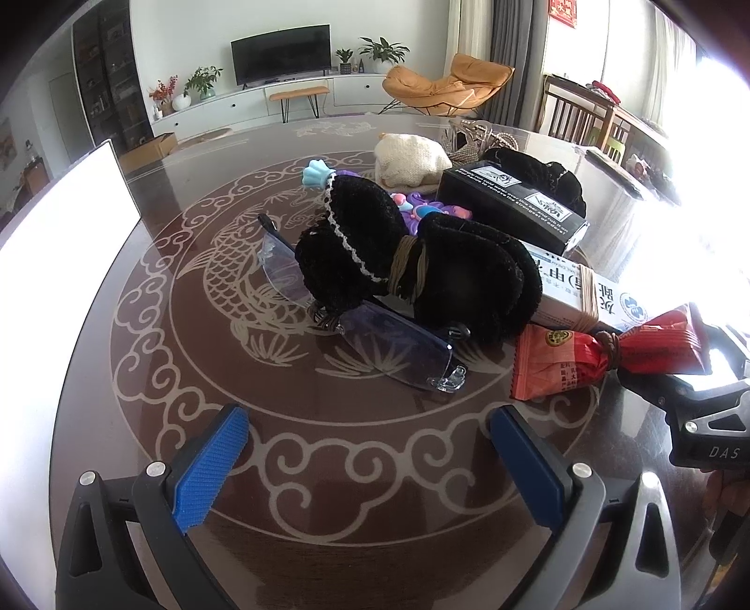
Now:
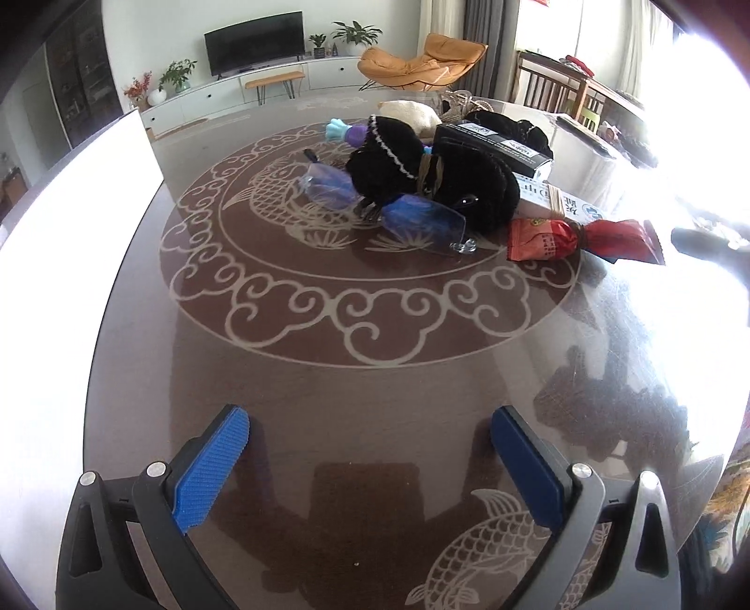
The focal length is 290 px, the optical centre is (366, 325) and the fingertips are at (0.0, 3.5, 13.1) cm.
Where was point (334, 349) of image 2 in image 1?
[257, 511]
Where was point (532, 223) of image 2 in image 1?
[549, 339]
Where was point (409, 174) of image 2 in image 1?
[375, 276]
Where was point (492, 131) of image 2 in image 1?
[514, 179]
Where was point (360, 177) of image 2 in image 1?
[310, 270]
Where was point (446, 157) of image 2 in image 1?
[435, 246]
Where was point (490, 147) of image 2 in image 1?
[510, 206]
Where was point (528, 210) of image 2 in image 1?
[550, 310]
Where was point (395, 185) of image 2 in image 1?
[358, 290]
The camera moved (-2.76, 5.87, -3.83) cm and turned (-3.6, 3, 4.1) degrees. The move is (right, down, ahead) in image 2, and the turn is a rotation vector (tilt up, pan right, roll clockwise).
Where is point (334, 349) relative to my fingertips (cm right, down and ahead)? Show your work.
Match in image 1: (257, 511)
Lens distortion: too large to triangulate
Estimated depth ≈ 13.1 cm
Right of the camera = (x − centre x) × depth / focal length = (334 − 366) × 13.1 / 290 = -1.4 cm
Down from the camera = (y − centre y) × depth / focal length = (349 − 325) × 13.1 / 290 = 1.1 cm
Offset = (right, down, depth) − fingertips = (-1.4, 1.1, 13.1) − (0.0, 3.5, 13.1) = (-1.4, -2.4, 0.0) cm
Between the fingers? no
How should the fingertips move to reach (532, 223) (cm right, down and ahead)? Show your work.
Match in image 1: (549, 339)
Lens distortion: too large to triangulate
Estimated depth ≈ 15.7 cm
Right of the camera ≈ 10.8 cm
Down from the camera ≈ -6.7 cm
Offset = (right, down, depth) − fingertips = (10.8, -6.7, 15.7) − (0.0, 3.5, 13.1) = (10.8, -10.2, 2.6) cm
Between the fingers? no
